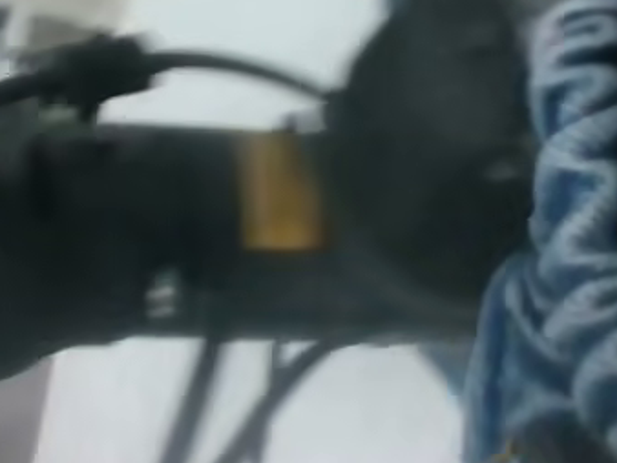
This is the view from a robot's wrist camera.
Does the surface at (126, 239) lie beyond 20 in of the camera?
nope

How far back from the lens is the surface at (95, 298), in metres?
about 0.296 m

